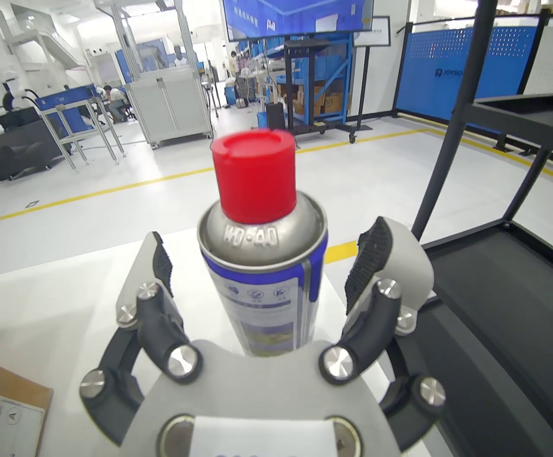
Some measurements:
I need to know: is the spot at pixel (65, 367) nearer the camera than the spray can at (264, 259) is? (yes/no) no
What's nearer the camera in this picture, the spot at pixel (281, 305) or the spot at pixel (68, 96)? The spot at pixel (281, 305) is closer to the camera.
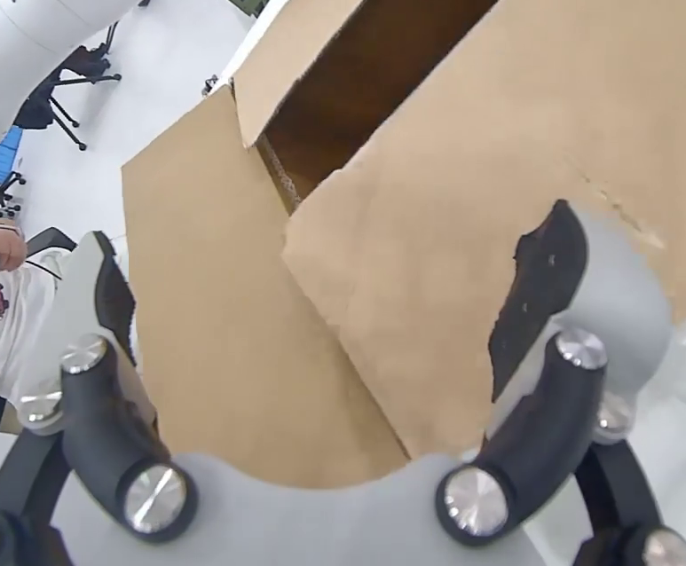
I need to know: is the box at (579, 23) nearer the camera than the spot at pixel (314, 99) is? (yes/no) yes
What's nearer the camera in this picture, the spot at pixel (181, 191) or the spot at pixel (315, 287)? The spot at pixel (315, 287) is closer to the camera.
